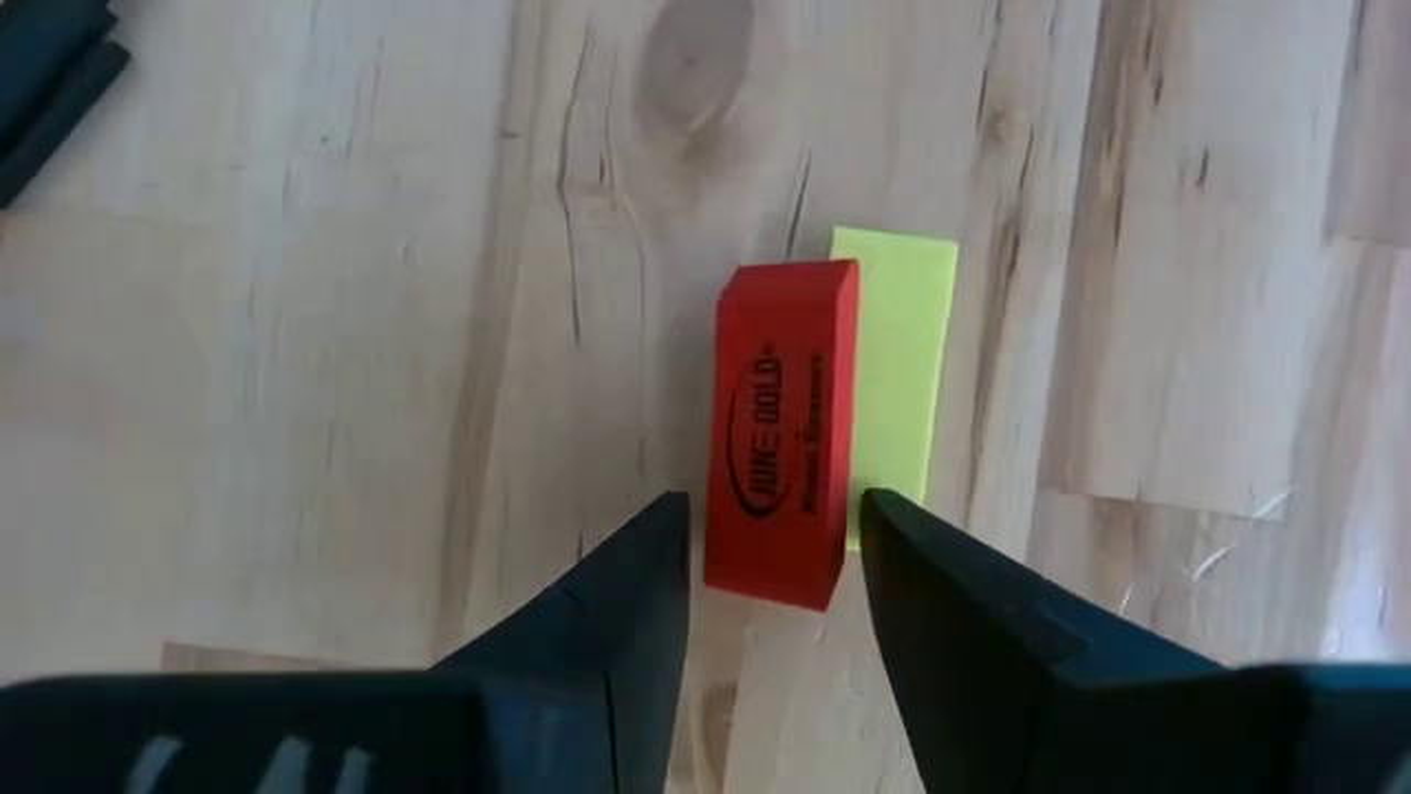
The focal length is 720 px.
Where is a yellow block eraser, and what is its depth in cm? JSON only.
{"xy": [902, 378], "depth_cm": 10.6}
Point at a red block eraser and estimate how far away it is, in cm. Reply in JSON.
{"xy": [785, 462], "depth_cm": 9.7}
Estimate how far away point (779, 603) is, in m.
0.098
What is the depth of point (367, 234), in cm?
10.3
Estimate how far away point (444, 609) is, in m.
0.104
